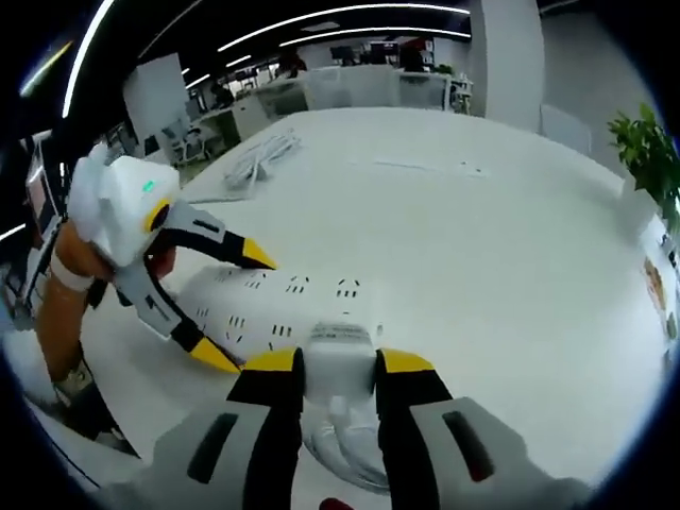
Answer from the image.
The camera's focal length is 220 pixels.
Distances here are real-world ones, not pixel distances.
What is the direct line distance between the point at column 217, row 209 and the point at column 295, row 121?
582 mm
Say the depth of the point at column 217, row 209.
367 mm
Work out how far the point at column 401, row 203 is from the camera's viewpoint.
299 mm
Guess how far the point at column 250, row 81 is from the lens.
3203 mm
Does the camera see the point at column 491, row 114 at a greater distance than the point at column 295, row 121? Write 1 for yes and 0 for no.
1
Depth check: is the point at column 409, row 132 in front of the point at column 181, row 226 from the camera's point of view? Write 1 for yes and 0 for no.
0
